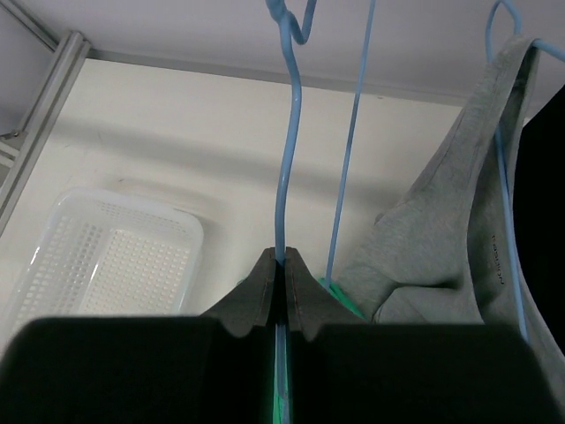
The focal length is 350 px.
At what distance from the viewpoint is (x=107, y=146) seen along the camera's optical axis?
0.684 metres

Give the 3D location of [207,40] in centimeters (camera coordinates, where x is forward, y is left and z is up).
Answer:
(64.5, 14.4, 33.2)

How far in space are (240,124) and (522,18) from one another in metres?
0.446

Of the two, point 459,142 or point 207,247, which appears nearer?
point 459,142

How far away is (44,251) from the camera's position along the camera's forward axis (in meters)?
0.530

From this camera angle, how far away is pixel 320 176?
23.20 inches

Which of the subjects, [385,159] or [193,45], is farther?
[193,45]

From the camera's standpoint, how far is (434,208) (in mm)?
325

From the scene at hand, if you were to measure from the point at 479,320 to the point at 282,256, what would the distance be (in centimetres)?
20.2

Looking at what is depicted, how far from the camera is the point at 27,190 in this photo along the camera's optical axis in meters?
0.687

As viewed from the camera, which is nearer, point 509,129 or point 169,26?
point 509,129

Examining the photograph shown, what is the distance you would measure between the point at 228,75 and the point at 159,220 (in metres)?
0.343

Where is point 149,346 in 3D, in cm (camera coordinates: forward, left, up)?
(3.2, 1.3, -1.2)

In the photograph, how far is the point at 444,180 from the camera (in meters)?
0.305

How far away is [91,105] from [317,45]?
1.601ft

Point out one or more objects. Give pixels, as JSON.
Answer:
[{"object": "blue hanger", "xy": [284, 177]}]

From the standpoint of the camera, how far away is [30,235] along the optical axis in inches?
25.81

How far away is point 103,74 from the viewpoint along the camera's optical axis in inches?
29.21
